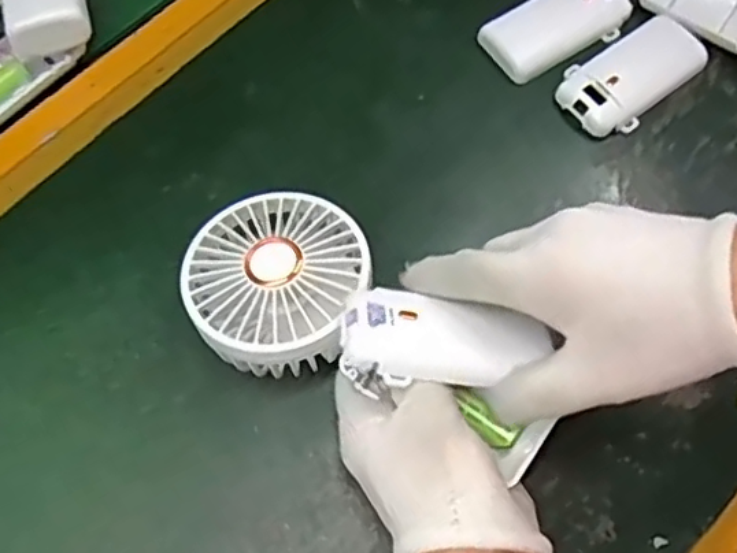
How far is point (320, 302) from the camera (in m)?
0.323
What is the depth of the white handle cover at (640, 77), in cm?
45.7
